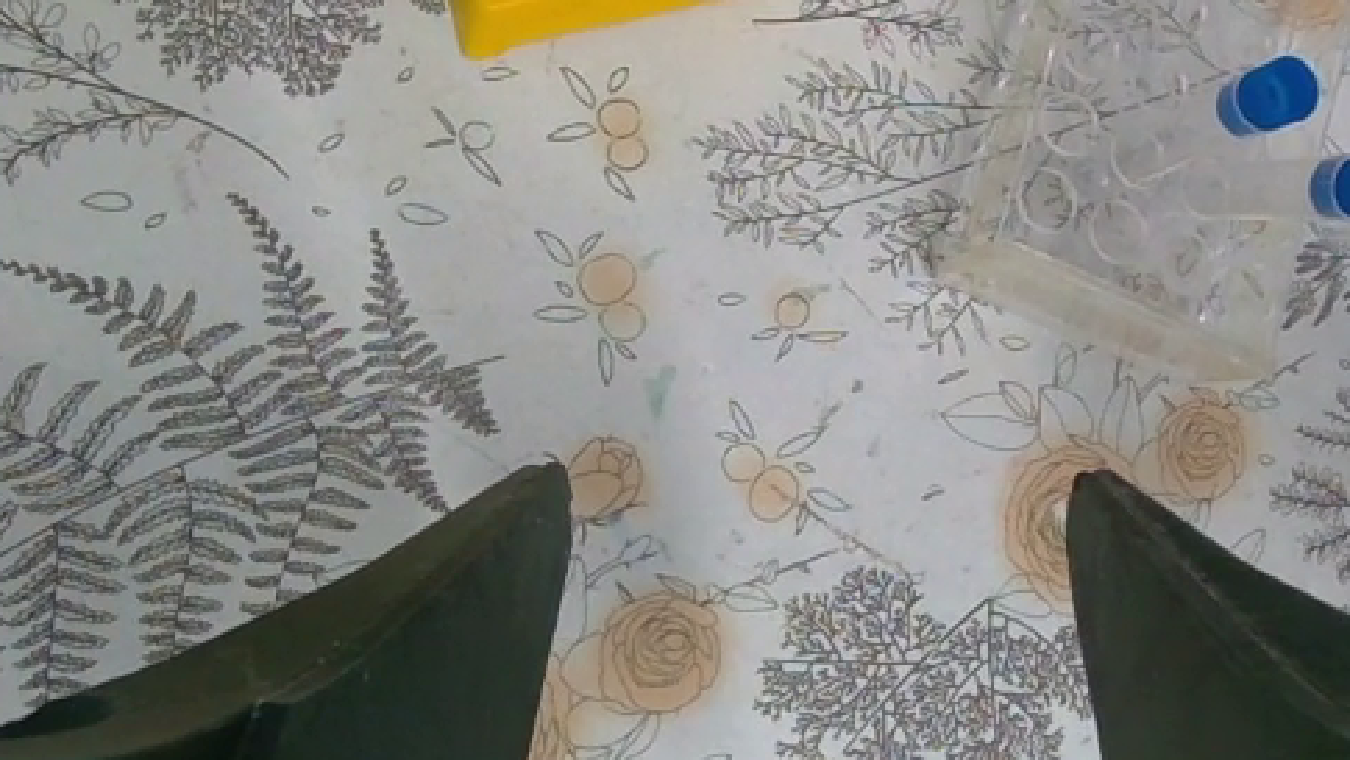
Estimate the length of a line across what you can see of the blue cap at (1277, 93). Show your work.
Real span ≈ 1.9 cm
Edge pixels: (1219, 119), (1314, 78)
Span in the image = √((1314 − 1219)² + (119 − 78)²) = 103 px
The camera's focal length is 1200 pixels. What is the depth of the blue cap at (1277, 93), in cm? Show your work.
Distance = focal length × real span ÷ span in the image = 1200 × 1.9 ÷ 103 = 22.1 cm
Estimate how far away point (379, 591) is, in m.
0.101
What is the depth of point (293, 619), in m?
0.094
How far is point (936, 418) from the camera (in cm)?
28.7
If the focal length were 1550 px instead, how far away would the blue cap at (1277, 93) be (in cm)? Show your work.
Distance = focal length × real span ÷ span in the image = 1550 × 1.9 ÷ 103 = 28.6 cm
